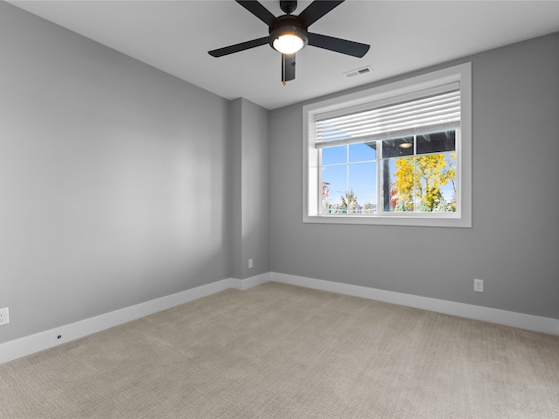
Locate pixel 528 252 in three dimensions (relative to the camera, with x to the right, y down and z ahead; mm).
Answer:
(2218, 385, 2663)

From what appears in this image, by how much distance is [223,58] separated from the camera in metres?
2.98

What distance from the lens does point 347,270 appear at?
149 inches

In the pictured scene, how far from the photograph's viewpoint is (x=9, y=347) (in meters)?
2.16

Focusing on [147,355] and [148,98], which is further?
[148,98]

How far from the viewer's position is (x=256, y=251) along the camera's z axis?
4.33 metres

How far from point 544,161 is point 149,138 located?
3719 millimetres

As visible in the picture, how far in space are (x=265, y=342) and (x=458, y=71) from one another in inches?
125

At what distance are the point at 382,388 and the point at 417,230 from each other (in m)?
1.91

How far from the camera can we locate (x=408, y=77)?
3289 millimetres

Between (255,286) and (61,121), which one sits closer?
(61,121)

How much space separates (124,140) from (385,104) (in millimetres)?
2909

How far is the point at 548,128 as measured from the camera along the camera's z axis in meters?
2.57

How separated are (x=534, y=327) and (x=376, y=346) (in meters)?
1.50

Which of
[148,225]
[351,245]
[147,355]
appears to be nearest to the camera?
[147,355]

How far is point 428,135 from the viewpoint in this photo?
10.9ft

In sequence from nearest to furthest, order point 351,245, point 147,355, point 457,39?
point 147,355 < point 457,39 < point 351,245

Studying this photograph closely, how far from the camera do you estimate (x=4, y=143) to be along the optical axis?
2.16 meters

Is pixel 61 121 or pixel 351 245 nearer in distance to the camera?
pixel 61 121

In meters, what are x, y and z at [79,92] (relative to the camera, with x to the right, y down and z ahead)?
(-1.72, -1.00, 2.59)

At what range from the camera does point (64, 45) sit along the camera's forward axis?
2.49 meters

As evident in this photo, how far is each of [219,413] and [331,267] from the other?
8.43ft

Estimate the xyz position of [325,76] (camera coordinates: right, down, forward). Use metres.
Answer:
(0.52, -1.50, 3.36)
